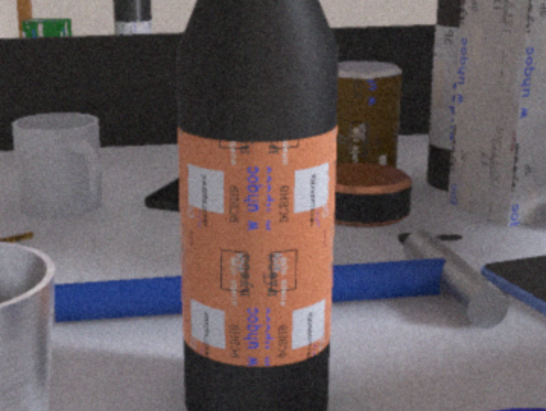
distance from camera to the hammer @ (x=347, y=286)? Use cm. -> The hammer @ (x=347, y=286) sits about 58.7 centimeters away.
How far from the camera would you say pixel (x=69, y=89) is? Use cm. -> Looks like 102.4 centimeters.
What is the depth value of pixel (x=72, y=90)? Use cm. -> 102.5 centimeters.
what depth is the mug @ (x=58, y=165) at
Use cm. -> Roughly 74.9 centimeters.
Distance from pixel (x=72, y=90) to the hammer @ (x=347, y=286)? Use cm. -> About 55.4 centimeters apart.
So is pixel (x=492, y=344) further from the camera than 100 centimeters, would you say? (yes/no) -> No
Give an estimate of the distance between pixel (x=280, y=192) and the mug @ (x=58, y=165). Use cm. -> It comes to 39.4 centimeters.
